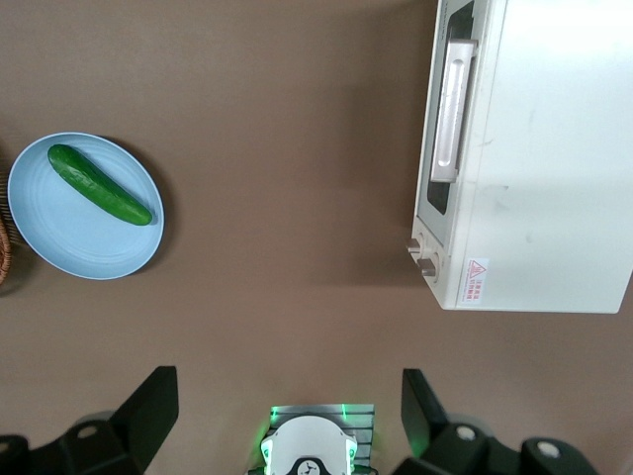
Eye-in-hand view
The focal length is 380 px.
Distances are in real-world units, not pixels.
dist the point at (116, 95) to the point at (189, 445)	0.657 metres.
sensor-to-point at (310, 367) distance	0.699 metres.
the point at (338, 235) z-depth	0.612 metres.
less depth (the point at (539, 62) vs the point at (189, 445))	The point at (539, 62).
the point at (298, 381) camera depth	0.709 metres.
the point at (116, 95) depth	0.531 metres.
